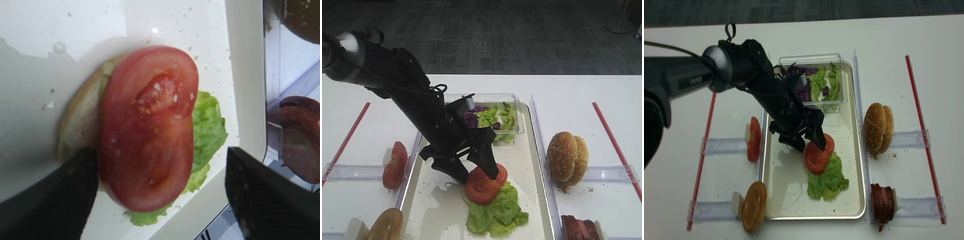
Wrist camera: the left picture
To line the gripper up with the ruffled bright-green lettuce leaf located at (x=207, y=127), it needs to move 32mm to the right.
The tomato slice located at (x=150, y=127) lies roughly 21mm from the fingertips.
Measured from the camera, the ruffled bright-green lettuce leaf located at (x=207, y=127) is 168mm away.
